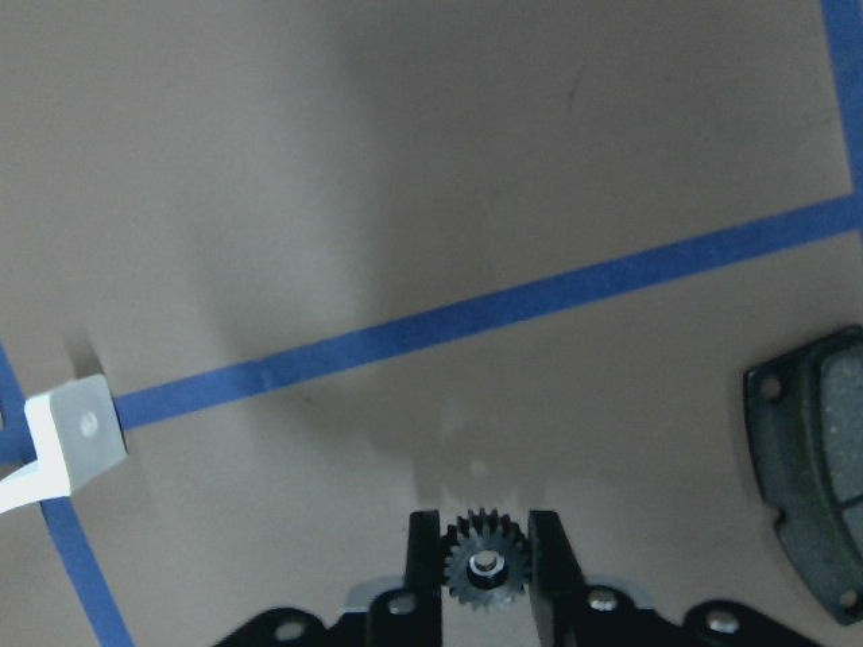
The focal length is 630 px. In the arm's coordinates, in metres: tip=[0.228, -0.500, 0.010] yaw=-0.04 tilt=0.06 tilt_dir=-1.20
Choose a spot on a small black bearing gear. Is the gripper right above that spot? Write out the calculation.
Small black bearing gear: at (483, 569)
Spot straight below the gripper: (483, 550)
Gap right in the image: about -0.001 m
Gap up in the image: about 0.002 m
Image right, in the arm's axes = (cos(yaw), sin(yaw)) = (cos(-0.04), sin(-0.04)) = (0.999, -0.040)
Image up, in the arm's axes = (-sin(yaw), cos(yaw)) = (0.040, 0.999)
Move = gap right * image right + gap up * image up = -0.001 * (0.999, -0.040) + 0.002 * (0.040, 0.999) = (-0.001, 0.002) m
New position = tip + move = (0.228, -0.500) + (-0.001, 0.002) = (0.227, -0.498) m
Distance to move = sqrt((-0.001)^2 + 0.002^2) = 0.002 m
Lined up (within 0.02 m)? 0.002 < 0.02, so yes
